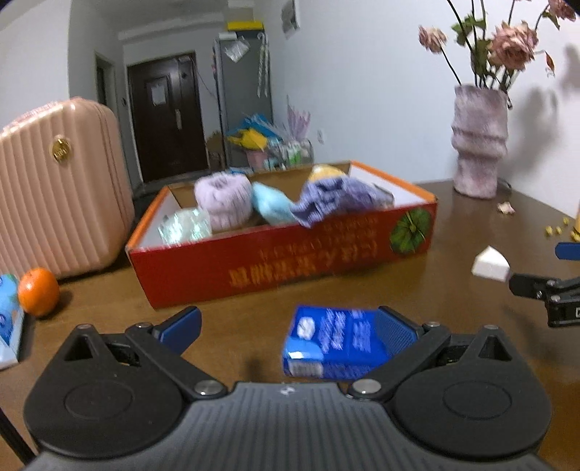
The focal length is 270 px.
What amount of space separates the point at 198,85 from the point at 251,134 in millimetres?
2351

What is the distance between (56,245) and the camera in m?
0.259

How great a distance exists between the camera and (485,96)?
365 mm

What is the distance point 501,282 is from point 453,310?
3.53 inches

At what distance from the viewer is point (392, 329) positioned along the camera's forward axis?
118mm

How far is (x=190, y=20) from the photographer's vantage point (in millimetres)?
2907

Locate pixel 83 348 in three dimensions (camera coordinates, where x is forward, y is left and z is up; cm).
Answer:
(7.4, 7.6, -4.0)

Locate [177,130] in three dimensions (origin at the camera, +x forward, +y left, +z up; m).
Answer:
(3.918, 1.824, 1.832)

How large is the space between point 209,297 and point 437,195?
471mm

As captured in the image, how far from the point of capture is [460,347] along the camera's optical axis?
8.1 cm

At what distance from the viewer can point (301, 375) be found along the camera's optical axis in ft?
0.550

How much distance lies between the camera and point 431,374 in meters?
0.060

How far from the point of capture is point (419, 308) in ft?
0.732

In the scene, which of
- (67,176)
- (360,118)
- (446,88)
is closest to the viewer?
(67,176)

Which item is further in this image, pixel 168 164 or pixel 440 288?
pixel 168 164

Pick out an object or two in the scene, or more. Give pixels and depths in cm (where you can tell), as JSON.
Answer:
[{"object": "red cardboard box", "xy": [276, 254], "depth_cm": 24.5}, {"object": "lilac fluffy roll", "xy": [223, 195], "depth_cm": 29.5}, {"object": "orange", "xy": [37, 291]}, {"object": "purple cloth", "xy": [337, 198], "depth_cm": 20.3}, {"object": "white wedge sponge", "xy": [489, 267], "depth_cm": 23.9}, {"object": "pink suitcase", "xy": [62, 181], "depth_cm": 23.4}]

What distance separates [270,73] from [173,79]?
2.152m

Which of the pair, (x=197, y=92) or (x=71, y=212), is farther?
(x=197, y=92)
